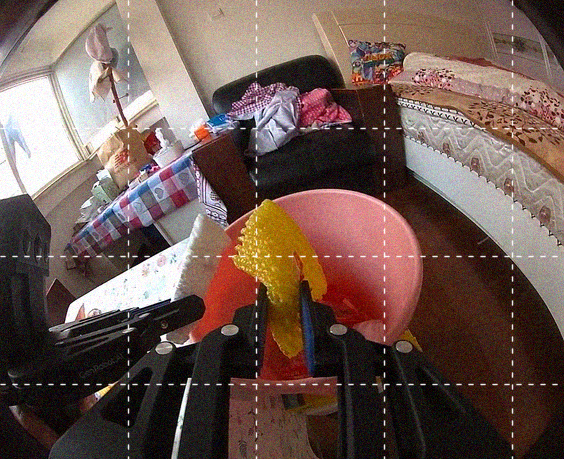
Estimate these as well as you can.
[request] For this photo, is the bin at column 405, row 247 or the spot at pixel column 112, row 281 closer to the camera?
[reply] the bin at column 405, row 247
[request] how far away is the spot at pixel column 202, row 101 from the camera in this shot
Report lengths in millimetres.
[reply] around 1198 mm
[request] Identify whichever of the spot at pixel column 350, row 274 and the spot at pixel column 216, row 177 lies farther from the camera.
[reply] the spot at pixel column 216, row 177
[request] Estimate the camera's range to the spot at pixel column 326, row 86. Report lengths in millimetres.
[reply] around 1104 mm
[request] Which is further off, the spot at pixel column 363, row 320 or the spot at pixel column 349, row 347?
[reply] the spot at pixel column 363, row 320
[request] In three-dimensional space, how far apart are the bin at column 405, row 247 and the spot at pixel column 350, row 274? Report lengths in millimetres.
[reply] around 134 mm
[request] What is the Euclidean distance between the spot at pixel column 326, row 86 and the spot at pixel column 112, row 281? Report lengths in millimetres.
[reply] around 1409 mm
